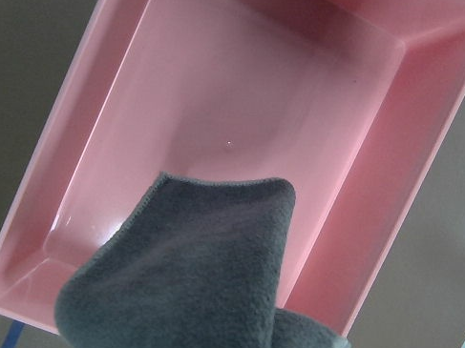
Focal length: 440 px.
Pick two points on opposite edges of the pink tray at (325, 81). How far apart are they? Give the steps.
True span ≈ 24.1 cm
Edges: (67, 77), (402, 218)
Span in pixels = √((402 - 67)² + (218 - 77)²) = 363 px
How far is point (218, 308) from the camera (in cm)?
19.3
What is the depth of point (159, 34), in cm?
36.7
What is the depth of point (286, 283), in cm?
41.2
